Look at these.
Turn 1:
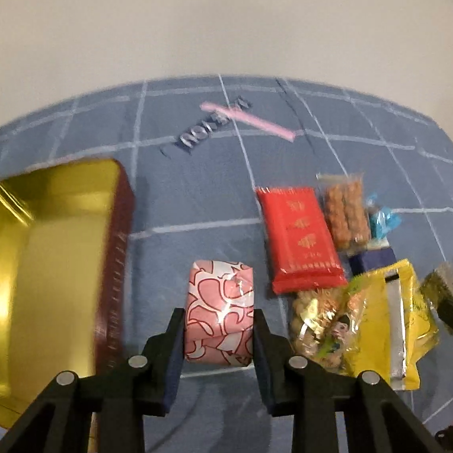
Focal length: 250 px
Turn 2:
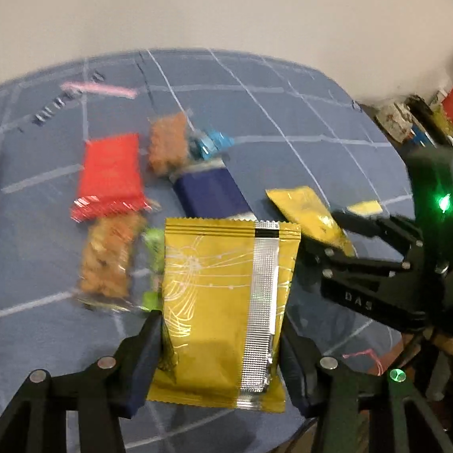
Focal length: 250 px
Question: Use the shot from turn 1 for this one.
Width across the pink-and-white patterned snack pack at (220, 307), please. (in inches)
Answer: 1.3 inches

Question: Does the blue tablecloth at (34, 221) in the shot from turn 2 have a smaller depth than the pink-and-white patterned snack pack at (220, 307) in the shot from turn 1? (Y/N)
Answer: N

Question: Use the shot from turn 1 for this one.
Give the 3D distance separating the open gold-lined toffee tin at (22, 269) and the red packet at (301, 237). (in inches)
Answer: 10.8 inches

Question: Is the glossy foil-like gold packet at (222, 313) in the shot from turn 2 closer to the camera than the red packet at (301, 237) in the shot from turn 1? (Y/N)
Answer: Y

